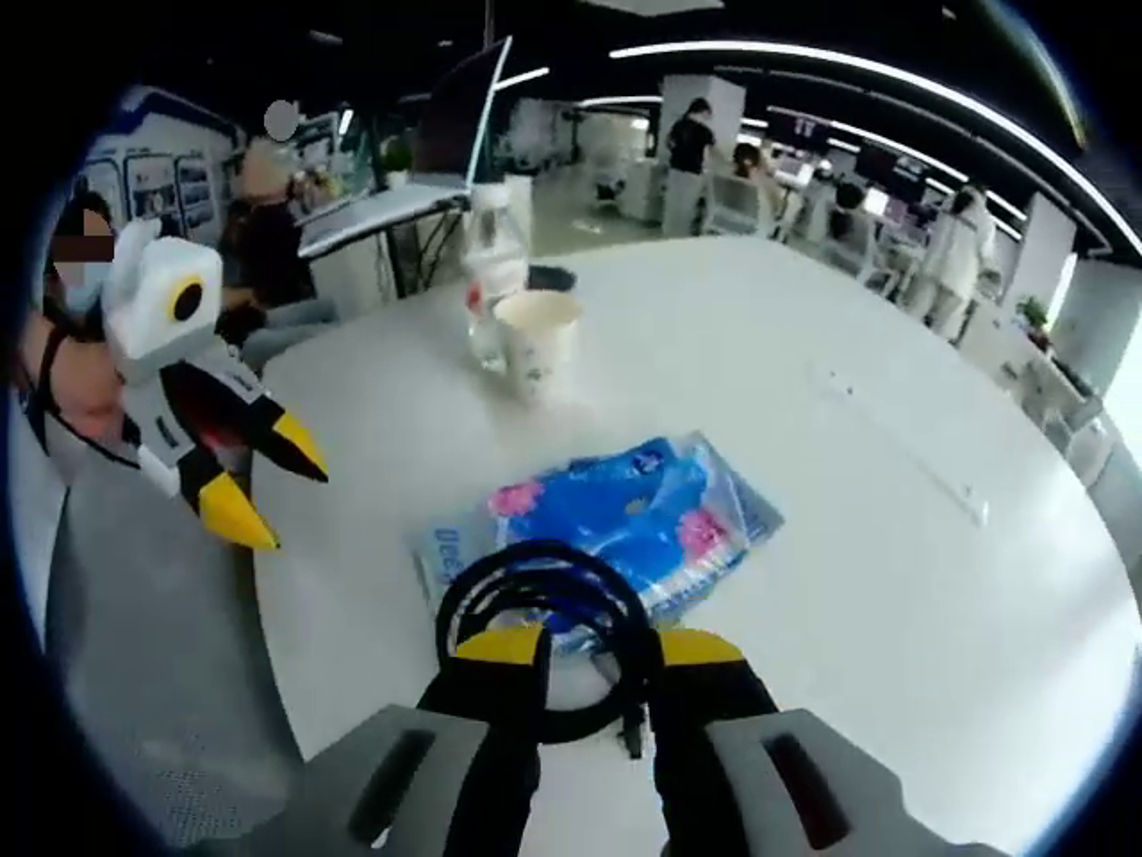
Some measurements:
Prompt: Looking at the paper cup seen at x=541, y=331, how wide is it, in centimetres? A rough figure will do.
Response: 6 cm or so.

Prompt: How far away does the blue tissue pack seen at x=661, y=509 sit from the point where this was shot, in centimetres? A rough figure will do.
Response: Looks like 21 cm.

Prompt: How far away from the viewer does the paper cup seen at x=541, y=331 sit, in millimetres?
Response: 264 mm from the camera.

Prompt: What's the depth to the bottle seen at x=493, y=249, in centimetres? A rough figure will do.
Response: The bottle seen at x=493, y=249 sits about 27 cm away.

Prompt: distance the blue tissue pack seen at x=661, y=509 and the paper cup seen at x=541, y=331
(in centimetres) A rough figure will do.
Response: 15 cm or so.

